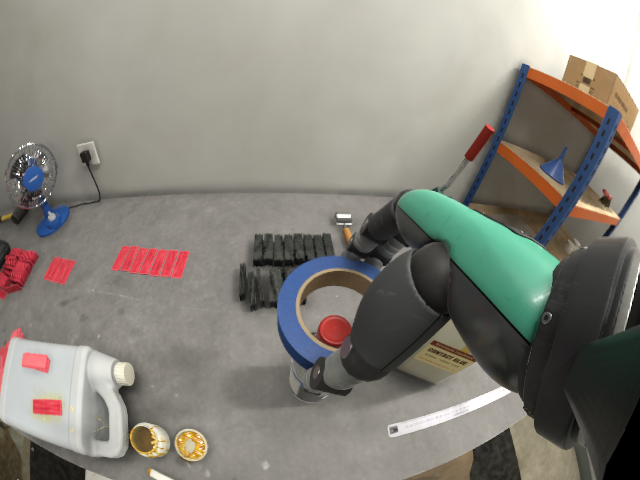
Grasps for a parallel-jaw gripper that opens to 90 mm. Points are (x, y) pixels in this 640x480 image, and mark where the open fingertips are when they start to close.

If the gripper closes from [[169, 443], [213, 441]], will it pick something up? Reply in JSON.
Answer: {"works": false, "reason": "blocked"}

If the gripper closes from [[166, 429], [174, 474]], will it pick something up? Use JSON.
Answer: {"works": false, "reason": "misses"}

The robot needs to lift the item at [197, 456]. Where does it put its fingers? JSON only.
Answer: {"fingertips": [[176, 429], [208, 459]]}

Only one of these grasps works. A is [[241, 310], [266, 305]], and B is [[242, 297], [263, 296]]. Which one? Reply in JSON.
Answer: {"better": "A", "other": "blocked"}

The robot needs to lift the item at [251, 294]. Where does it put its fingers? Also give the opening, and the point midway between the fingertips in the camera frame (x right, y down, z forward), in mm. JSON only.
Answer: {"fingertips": [[241, 311], [265, 298]], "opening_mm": 60, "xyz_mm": [-138, 134, 499]}

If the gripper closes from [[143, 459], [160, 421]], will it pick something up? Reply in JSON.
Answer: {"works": true}

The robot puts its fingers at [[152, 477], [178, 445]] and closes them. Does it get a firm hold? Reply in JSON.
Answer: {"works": false, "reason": "slips"}

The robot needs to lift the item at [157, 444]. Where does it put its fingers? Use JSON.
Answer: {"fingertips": [[151, 418], [154, 462]]}

